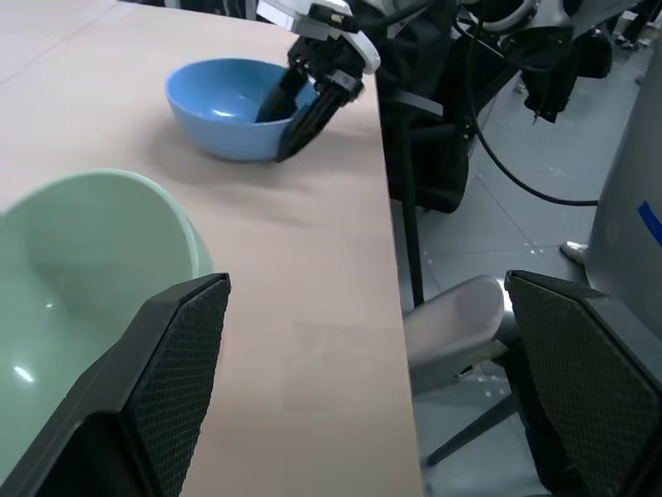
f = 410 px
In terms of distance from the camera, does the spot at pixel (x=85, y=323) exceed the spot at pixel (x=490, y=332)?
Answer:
No.
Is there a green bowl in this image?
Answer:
Yes.
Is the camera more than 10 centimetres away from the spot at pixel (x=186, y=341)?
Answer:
No.
